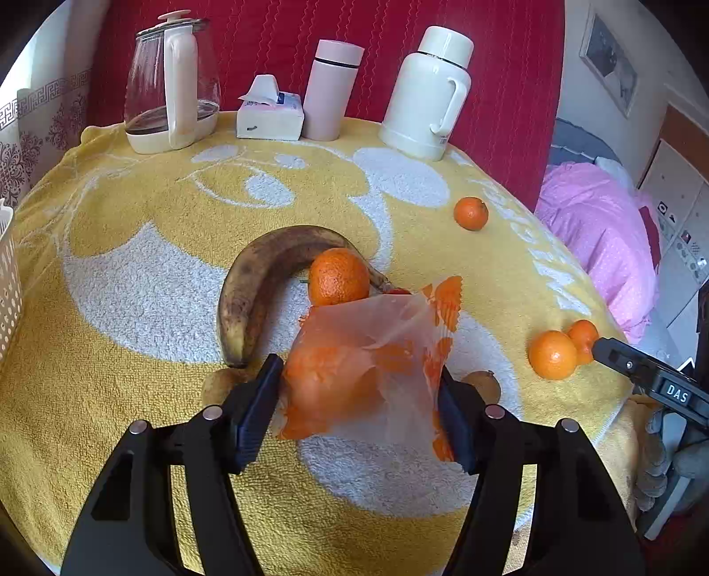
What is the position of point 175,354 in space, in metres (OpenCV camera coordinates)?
(-0.096, 0.035, 0.123)

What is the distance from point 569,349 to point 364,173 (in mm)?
275

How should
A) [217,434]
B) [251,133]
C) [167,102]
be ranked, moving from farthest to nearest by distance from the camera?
[251,133] → [167,102] → [217,434]

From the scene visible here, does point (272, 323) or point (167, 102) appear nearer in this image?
point (272, 323)

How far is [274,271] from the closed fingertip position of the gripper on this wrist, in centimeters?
6.6

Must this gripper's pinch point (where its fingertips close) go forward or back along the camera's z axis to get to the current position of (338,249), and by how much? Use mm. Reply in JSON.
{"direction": "forward", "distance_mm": 25}

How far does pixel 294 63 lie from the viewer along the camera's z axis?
0.535 metres

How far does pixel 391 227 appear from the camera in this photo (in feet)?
0.799

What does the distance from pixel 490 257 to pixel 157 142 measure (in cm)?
43.1

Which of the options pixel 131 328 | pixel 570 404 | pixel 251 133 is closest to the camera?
pixel 131 328

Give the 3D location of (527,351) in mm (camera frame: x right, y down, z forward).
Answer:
(142, 49, 184)

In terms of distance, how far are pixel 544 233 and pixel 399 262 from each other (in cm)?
31.0

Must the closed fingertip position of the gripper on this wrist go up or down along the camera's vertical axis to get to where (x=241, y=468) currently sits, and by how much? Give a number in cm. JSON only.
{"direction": "down", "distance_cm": 1.8}

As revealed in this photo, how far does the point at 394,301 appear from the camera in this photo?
11.7cm

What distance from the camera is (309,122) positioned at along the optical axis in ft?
1.129

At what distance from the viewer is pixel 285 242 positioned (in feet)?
0.532

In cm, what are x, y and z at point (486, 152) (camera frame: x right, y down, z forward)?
(49.1, -50.5, 81.6)

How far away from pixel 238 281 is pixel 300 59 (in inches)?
29.09

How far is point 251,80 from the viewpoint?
53.2 centimetres

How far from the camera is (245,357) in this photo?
0.401 feet

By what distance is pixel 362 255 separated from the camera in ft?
0.686

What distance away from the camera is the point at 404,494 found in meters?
0.101

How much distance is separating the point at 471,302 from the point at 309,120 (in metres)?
0.333

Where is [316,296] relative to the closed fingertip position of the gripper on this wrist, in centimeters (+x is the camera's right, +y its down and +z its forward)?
(-1.8, -3.1, 1.4)

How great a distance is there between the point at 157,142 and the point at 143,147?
1.06 inches

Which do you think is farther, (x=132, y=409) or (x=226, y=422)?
(x=132, y=409)

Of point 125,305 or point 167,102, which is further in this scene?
point 167,102
